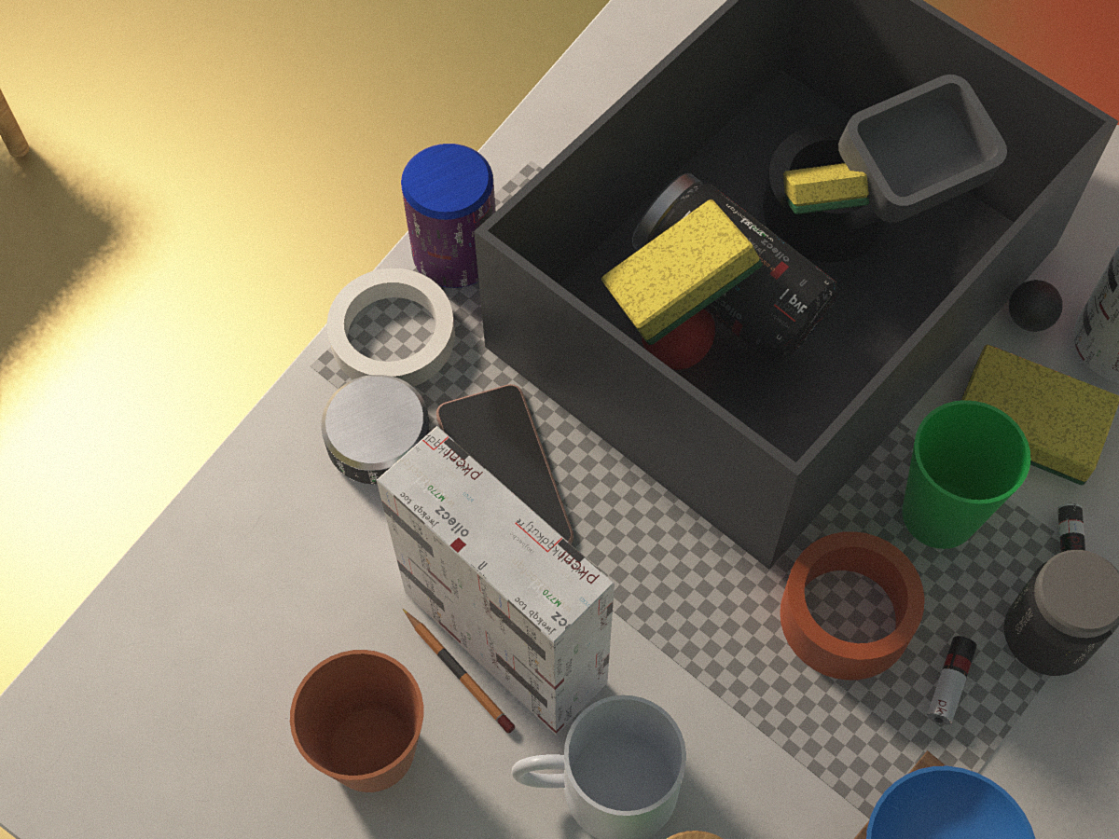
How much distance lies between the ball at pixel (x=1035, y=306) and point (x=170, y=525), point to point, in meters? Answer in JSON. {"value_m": 0.72}
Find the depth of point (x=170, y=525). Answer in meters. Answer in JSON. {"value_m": 1.23}
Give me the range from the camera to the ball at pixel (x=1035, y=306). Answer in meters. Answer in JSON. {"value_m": 1.28}
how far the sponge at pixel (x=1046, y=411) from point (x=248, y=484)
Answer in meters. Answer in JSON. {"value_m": 0.64}
